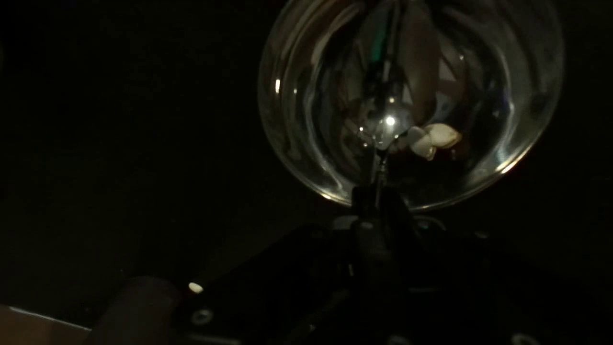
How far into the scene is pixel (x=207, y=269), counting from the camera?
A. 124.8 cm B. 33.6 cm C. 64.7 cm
B
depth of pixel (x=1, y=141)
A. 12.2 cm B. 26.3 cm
B
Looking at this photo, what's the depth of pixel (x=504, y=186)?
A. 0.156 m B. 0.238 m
B
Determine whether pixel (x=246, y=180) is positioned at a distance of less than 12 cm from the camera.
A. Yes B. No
B
